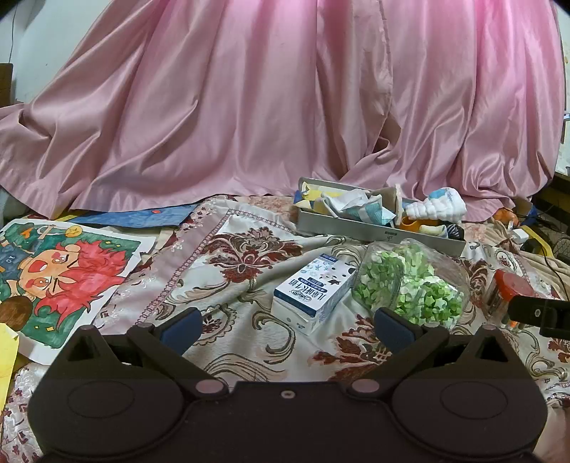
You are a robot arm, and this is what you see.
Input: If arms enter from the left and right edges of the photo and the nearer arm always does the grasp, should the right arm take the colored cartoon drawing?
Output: no
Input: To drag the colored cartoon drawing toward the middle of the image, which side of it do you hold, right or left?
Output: right
